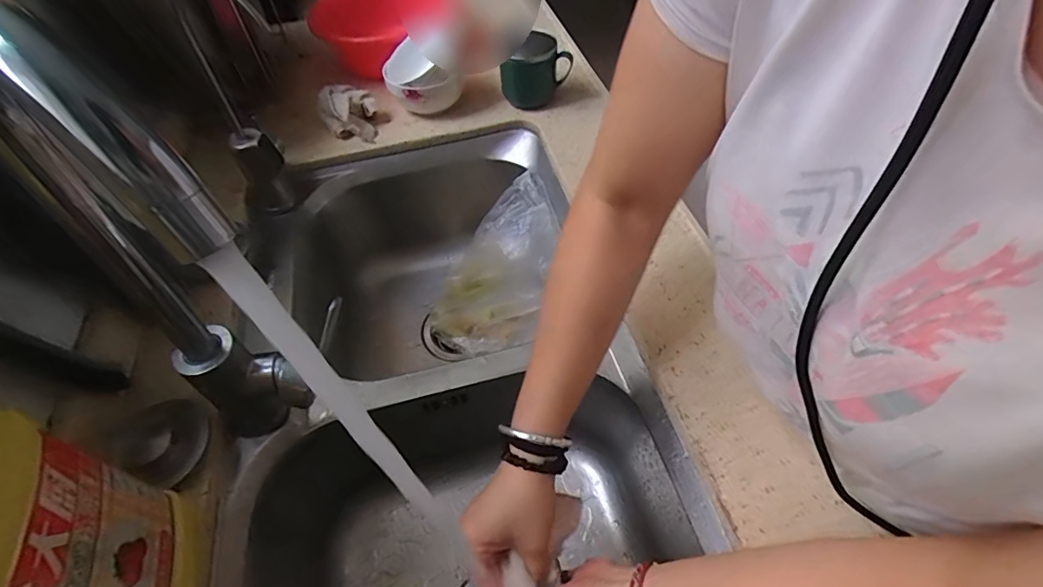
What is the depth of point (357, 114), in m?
0.672
